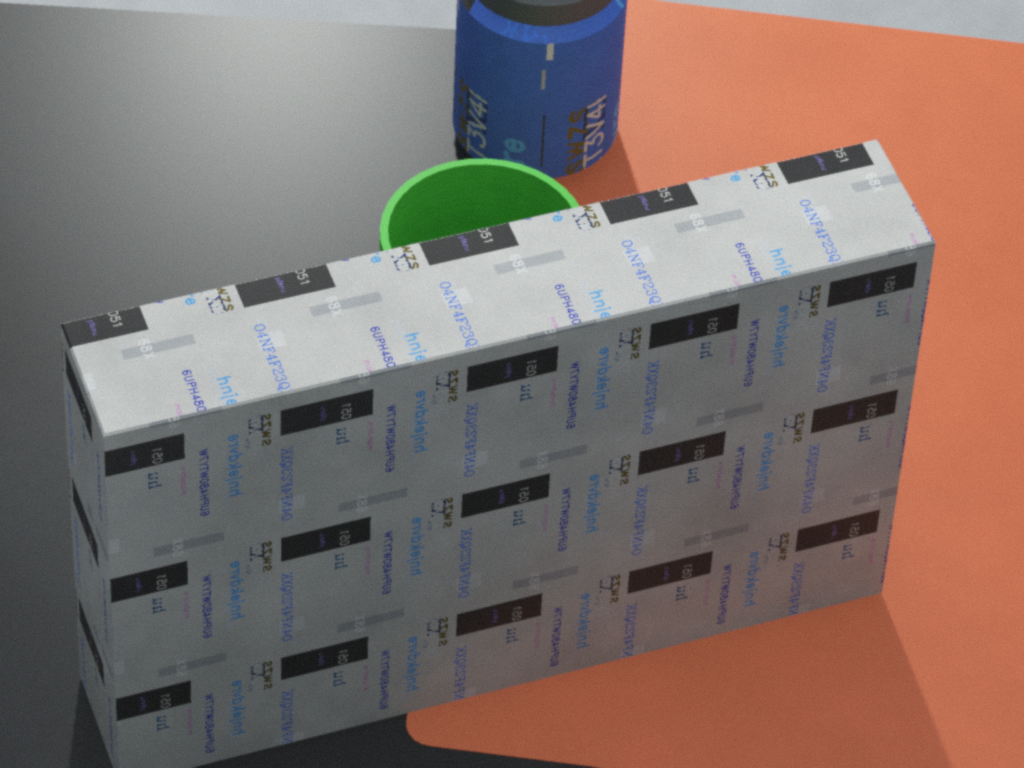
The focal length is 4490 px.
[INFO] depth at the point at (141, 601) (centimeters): 157
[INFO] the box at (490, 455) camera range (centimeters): 158
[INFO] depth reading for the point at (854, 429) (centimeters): 164
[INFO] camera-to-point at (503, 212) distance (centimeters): 173
